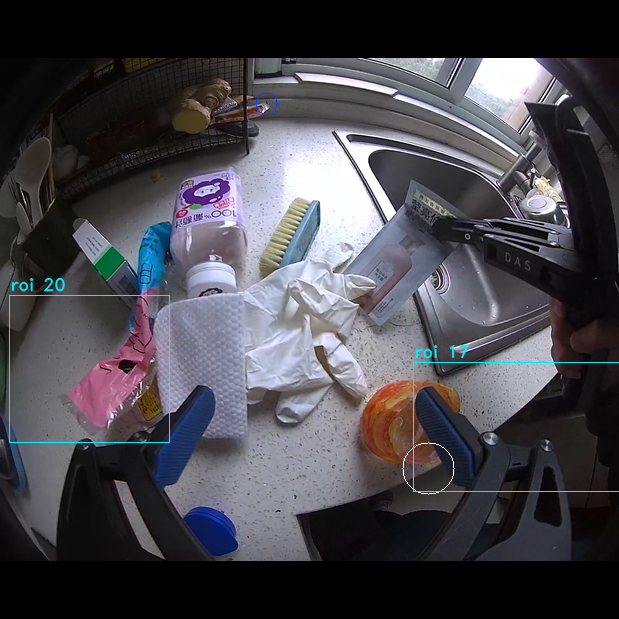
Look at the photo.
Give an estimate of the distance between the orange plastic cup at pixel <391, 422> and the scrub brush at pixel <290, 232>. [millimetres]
162 mm
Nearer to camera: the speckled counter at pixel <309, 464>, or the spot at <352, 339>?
the speckled counter at pixel <309, 464>
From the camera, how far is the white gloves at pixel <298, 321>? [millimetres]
172 mm
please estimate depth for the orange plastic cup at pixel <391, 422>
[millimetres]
129 mm
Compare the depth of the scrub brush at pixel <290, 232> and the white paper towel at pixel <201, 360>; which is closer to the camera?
the white paper towel
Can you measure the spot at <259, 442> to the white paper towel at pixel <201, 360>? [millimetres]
78 mm
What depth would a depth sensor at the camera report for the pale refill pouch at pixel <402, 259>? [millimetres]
192 mm
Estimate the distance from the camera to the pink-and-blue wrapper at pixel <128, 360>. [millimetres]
126 mm
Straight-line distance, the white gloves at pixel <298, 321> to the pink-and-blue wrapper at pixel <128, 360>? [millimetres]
130 mm
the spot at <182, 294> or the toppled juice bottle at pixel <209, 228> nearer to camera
the toppled juice bottle at pixel <209, 228>
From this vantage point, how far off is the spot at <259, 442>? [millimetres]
161 mm
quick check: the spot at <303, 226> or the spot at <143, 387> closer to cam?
the spot at <143, 387>
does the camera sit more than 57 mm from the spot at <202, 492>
yes
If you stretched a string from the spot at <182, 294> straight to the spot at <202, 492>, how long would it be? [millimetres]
175 mm
